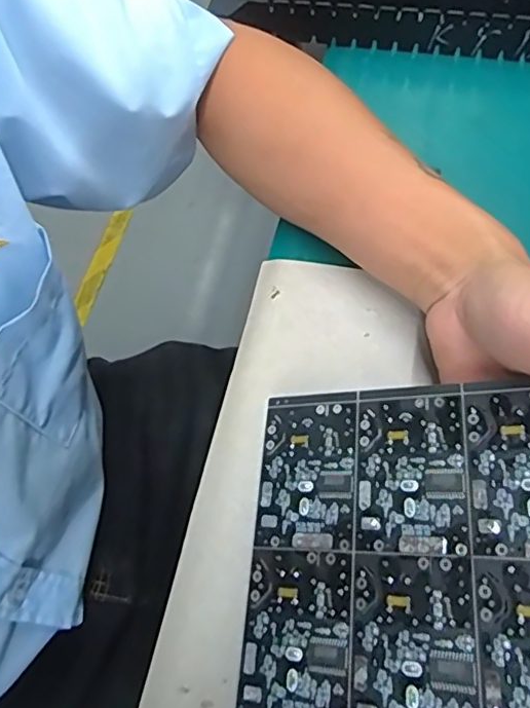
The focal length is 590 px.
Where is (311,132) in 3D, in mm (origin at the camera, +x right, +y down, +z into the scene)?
(26, -124, 317)

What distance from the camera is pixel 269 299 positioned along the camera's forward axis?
342 mm

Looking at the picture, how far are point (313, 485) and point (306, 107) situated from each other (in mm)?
204

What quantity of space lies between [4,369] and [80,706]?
0.914 feet

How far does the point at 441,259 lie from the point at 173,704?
0.747 feet

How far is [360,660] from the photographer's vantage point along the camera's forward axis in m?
0.235

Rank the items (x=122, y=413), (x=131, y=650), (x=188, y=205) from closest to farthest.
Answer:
(x=131, y=650), (x=122, y=413), (x=188, y=205)

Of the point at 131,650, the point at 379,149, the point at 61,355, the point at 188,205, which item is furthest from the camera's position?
the point at 188,205

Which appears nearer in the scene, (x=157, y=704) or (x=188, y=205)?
(x=157, y=704)

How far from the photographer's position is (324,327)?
1.090ft

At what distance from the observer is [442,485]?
9.63 inches

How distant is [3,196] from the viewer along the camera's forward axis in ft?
0.941

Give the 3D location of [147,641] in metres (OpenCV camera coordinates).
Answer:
(-0.087, 0.212, 0.472)

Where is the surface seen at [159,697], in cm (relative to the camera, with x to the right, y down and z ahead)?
(-4.4, 14.3, 26.9)

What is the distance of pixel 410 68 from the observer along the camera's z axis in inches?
16.20

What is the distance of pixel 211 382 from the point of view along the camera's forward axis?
0.557m

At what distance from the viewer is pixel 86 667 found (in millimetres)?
464

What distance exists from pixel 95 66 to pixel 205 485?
216 millimetres

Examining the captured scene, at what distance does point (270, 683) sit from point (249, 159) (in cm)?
26.3

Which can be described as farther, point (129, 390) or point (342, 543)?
point (129, 390)

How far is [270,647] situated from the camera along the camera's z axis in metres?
0.253

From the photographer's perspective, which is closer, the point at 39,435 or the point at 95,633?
the point at 39,435

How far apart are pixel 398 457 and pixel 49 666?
1.128 ft
